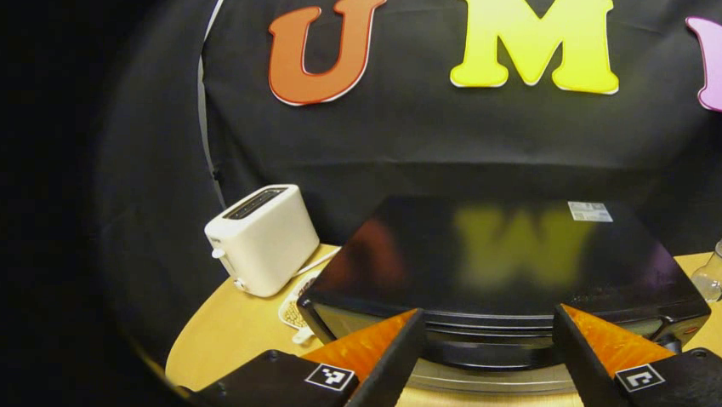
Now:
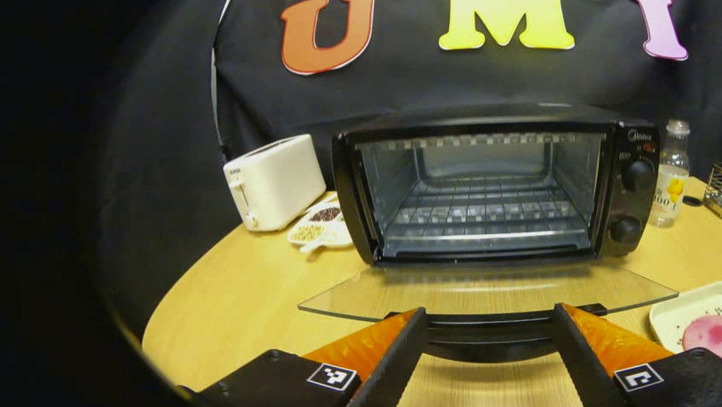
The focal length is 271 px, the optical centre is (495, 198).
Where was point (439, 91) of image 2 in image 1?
[448, 139]
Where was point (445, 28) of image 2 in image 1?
[459, 56]
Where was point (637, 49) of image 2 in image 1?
[691, 99]
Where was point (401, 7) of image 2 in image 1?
[407, 24]
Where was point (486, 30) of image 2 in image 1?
[510, 62]
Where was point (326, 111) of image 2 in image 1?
[317, 152]
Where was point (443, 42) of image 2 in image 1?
[455, 77]
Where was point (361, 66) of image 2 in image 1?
[356, 100]
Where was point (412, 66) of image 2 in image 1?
[417, 105]
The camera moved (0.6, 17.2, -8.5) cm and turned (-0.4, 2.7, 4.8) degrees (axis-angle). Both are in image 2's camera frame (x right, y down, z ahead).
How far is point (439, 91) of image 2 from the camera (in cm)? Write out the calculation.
Match in image 1: (448, 139)
Lens distortion: too large to triangulate
Estimated depth: about 62.5 cm
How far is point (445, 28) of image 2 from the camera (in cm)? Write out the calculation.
Match in image 1: (459, 56)
Lens distortion: too large to triangulate
Estimated depth: about 56.2 cm
